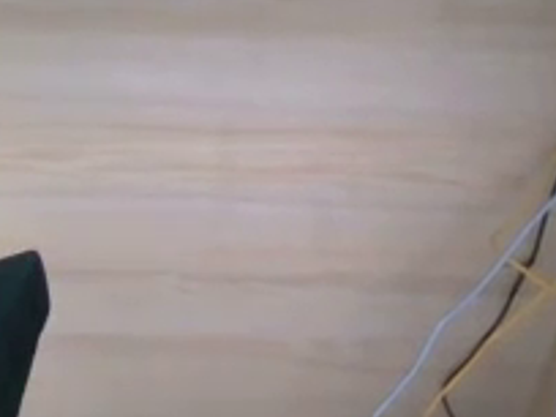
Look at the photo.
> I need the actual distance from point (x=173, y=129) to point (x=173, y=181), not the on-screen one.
About 2.5 in, straight-line.
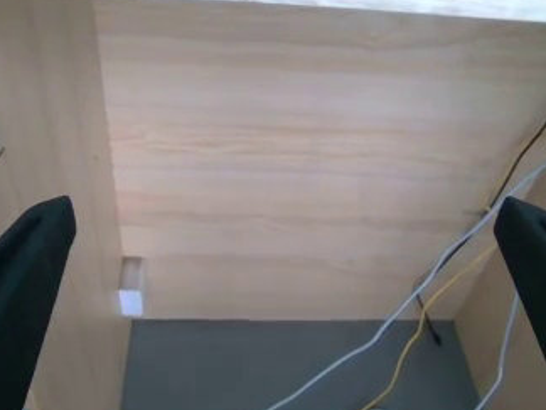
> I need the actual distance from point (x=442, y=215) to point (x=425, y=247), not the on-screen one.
About 3.5 in, straight-line.
